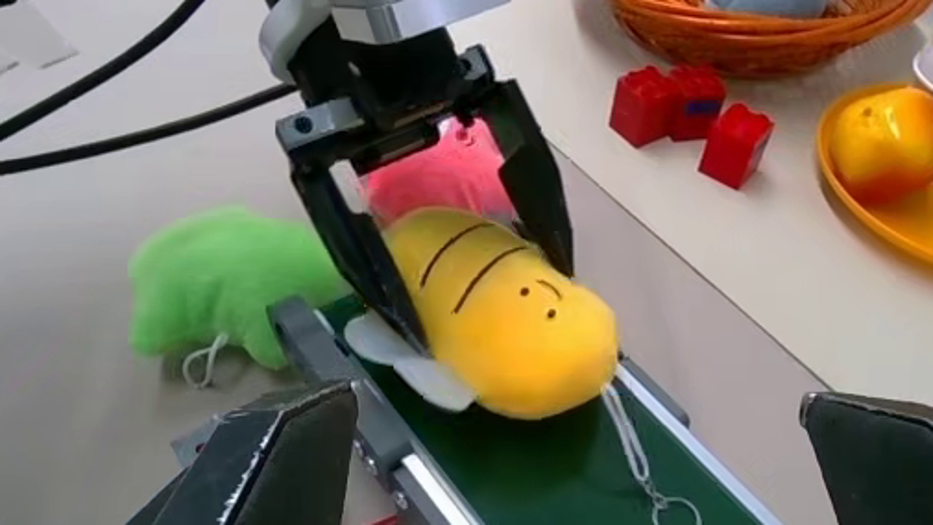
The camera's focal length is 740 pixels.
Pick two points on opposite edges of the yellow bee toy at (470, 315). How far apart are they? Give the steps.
Real size ≈ 8.9 cm
Opposite edges: (398, 268), (594, 397)
Size in the image = √((594 − 398)² + (397 − 268)²) = 235 px
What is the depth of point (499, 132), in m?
0.29
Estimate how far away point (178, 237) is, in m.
0.33
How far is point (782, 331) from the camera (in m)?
0.41
